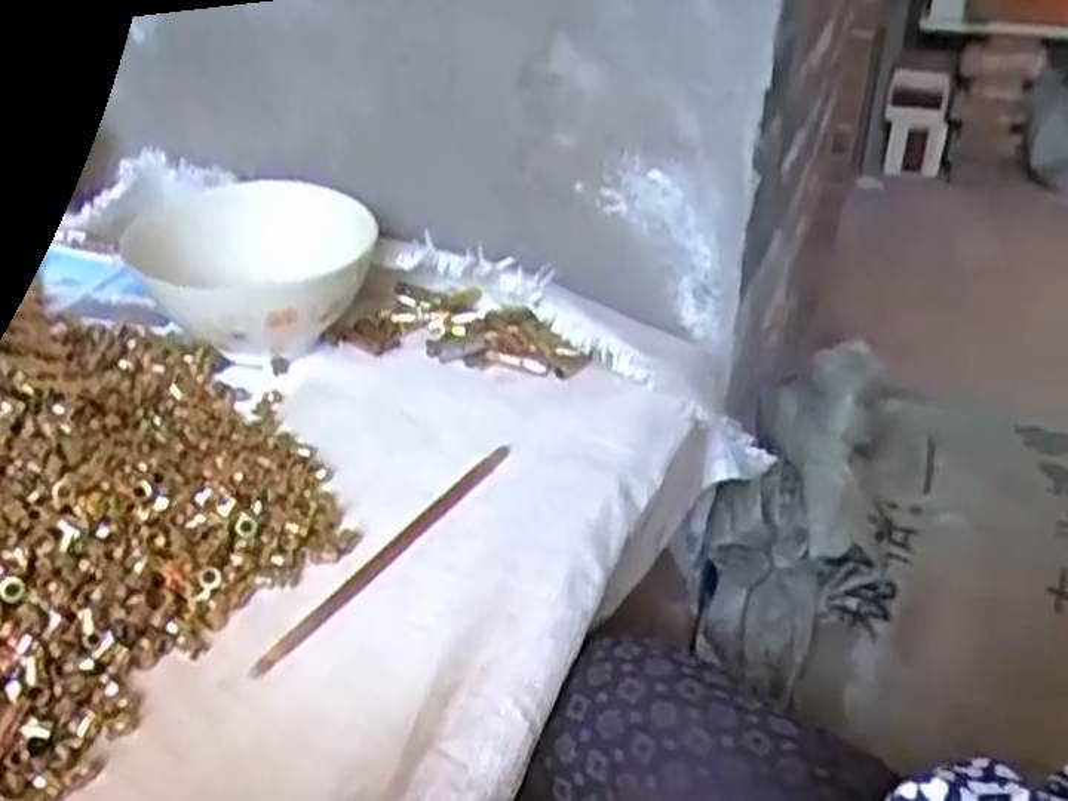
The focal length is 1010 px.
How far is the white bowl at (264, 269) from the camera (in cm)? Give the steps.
Endpoints: (118, 247), (376, 247)
True size ≈ 16.0 cm
Size in pixels = 376 - 118 = 258 px
Depth = focal length · true size / size in pixels = 1010 · 16.0 / 258 = 62.6 cm
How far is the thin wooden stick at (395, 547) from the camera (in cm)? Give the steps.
Endpoints: (252, 676), (509, 446)
True size ≈ 16.8 cm
Size in pixels = √((509 - 252)² + (676 - 446)²) = 345 px
Depth = focal length · true size / size in pixels = 1010 · 16.8 / 345 = 49.2 cm
